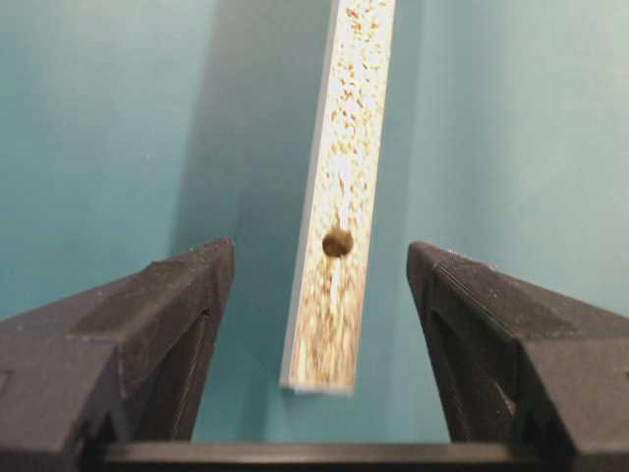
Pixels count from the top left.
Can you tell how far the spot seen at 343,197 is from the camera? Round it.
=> About 0.16m.
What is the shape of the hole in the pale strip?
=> Round
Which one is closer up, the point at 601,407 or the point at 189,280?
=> The point at 601,407.
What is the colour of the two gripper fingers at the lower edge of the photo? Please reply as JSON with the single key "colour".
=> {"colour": "black"}
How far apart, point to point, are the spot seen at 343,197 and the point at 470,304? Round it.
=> About 0.05m.
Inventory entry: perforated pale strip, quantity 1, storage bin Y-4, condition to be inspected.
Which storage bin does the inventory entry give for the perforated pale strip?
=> The inventory entry gives storage bin Y-4.
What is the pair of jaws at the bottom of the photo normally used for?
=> Gripping and holding objects
